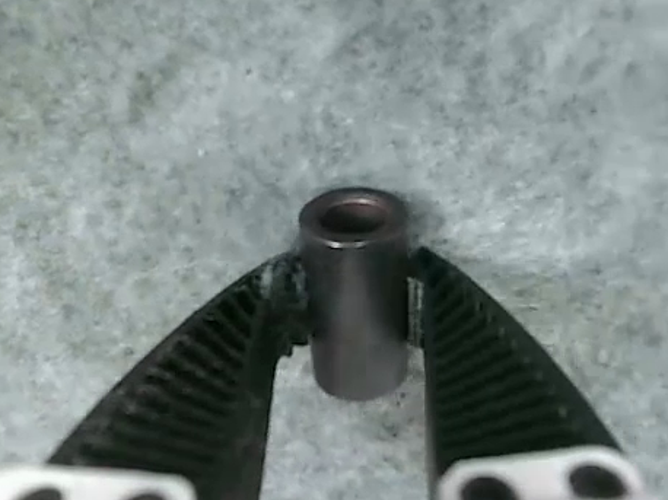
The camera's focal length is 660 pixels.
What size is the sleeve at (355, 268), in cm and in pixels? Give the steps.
Real size ≈ 3.8 cm
Opposite edges: (350, 189), (365, 400)
Size in pixels = √((365 − 350)² + (400 − 189)²) = 212 px
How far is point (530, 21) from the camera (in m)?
0.097
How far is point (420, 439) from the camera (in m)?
0.139
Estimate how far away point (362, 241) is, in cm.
10.1
